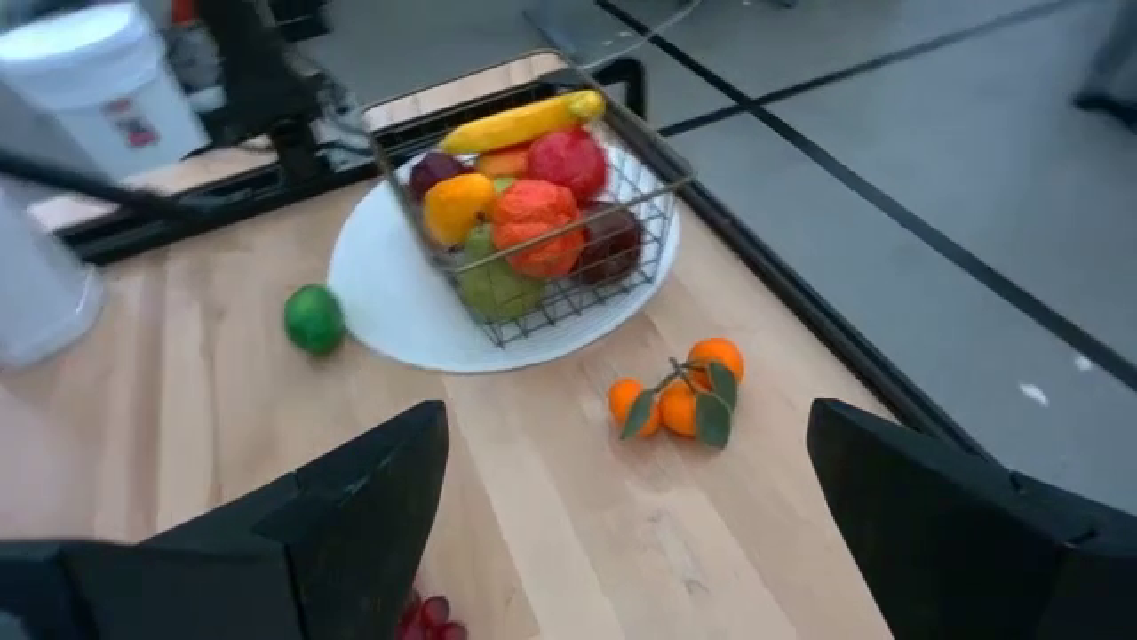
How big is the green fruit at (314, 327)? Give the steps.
Real span ~ 6.1 cm
Opposite edges: (314, 285), (314, 352)
Span in the image = 352 - 285 = 67 px
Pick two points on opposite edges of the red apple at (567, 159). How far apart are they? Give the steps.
Real span ~ 7.6 cm
Opposite edges: (534, 142), (607, 179)
Span in the image = sqrt((607 - 534)**2 + (179 - 142)**2) = 82 px
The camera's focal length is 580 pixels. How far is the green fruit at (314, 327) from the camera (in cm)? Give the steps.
Distance = focal length * real span / span in the image = 580 * 6.1 / 67 = 52.8 cm
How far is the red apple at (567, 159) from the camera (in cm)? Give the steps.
Distance = focal length * real span / span in the image = 580 * 7.6 / 82 = 53.8 cm
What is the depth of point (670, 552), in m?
0.38
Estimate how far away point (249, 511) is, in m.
0.06
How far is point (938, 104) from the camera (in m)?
2.19
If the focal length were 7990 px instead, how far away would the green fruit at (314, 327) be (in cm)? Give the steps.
Distance = focal length * real span / span in the image = 7990 * 6.1 / 67 = 727.4 cm
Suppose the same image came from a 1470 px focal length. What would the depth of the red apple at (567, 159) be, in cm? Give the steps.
Distance = focal length * real span / span in the image = 1470 * 7.6 / 82 = 136.2 cm
